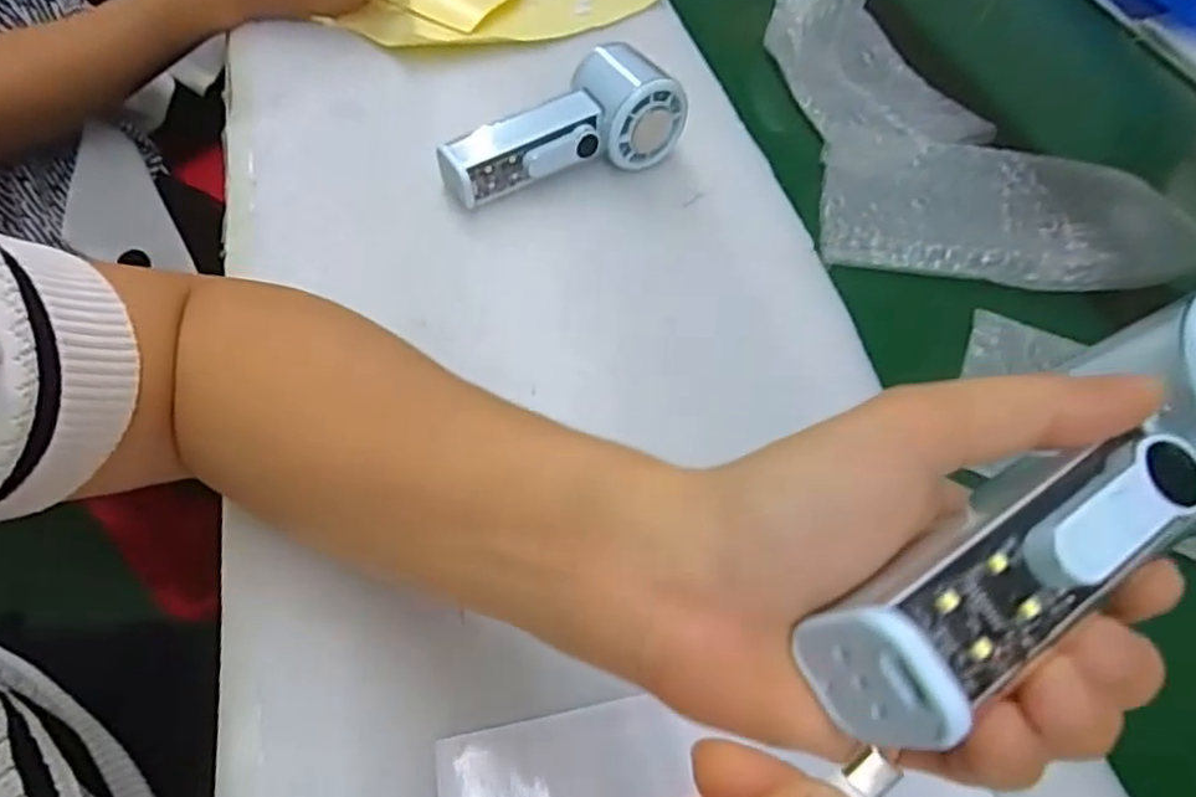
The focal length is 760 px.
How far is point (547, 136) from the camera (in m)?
0.446
